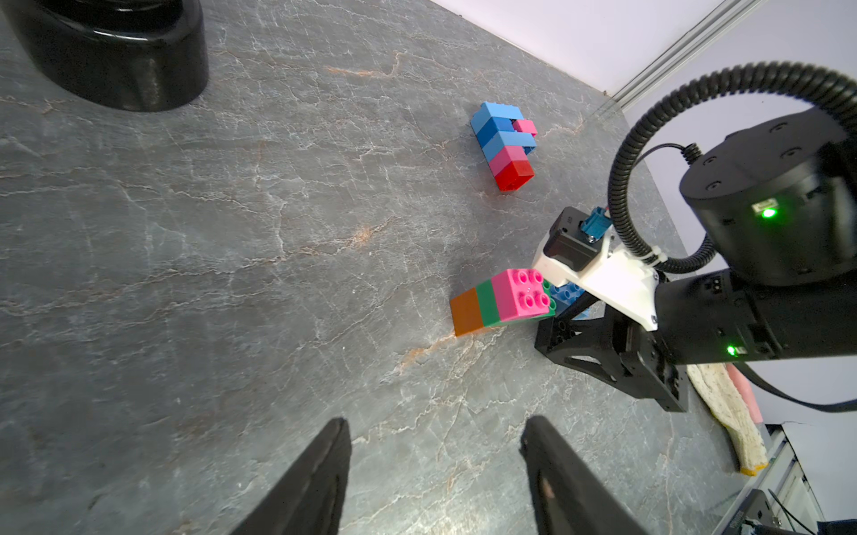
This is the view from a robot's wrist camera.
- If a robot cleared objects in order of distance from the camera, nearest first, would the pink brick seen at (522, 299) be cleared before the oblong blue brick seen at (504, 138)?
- Yes.
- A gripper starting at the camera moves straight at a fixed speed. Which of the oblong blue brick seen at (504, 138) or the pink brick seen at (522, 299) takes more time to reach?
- The oblong blue brick.
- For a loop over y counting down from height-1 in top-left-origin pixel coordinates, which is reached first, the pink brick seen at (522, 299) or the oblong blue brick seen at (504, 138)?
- The pink brick.
